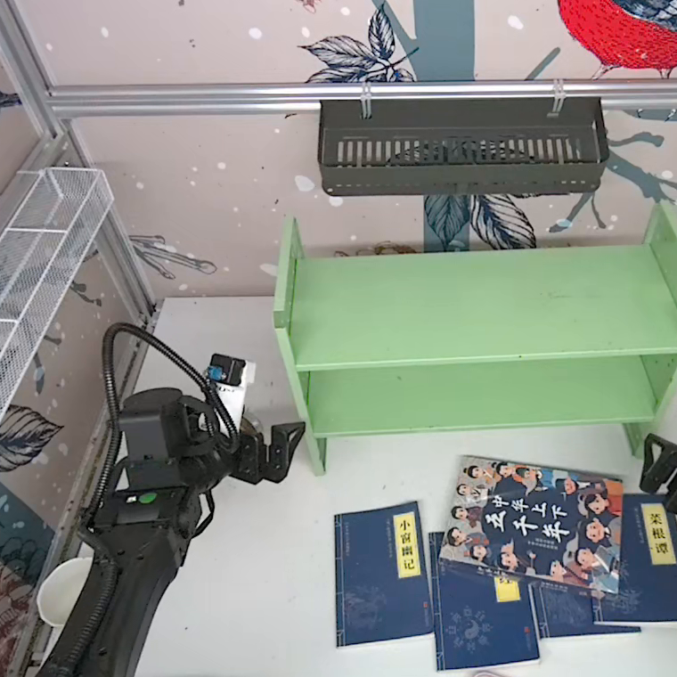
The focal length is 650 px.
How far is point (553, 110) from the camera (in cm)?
93.7
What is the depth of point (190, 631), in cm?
84.6
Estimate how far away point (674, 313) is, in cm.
83.6
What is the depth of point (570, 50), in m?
0.925
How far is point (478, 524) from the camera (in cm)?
90.2
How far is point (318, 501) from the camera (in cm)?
97.3
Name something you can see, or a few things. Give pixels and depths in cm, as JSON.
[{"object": "black hanging wire basket", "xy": [475, 146], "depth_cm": 107.4}]
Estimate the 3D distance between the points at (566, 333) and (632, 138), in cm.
41.6
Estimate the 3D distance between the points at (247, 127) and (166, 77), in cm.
13.3
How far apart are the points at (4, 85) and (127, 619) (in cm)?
76.9
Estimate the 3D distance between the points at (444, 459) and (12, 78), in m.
0.817
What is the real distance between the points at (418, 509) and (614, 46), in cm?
71.8
